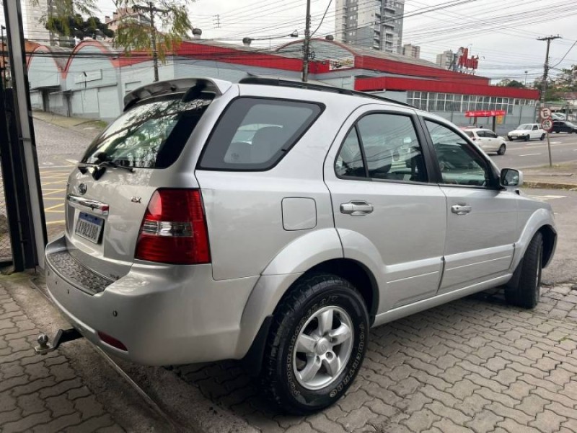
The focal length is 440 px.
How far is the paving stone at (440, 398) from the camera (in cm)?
271.9
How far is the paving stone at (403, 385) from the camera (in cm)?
281.2
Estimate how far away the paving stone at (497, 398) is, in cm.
272.3
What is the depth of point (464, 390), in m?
2.803
